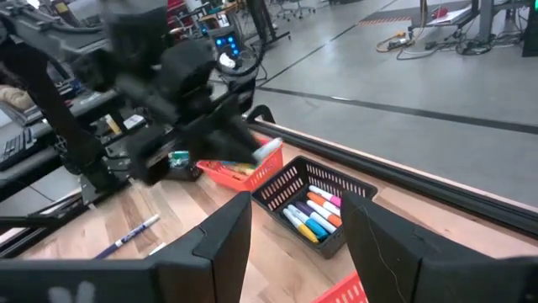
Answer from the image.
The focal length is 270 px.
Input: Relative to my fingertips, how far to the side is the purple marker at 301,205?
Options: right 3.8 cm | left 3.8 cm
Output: right 3.8 cm
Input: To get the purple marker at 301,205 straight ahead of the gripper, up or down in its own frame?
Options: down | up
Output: down
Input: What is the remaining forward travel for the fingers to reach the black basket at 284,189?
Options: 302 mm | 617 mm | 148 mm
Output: 302 mm
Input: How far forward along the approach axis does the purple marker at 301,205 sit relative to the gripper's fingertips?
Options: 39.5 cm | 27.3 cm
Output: 27.3 cm
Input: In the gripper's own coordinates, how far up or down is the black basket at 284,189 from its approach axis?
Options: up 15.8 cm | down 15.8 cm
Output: down 15.8 cm
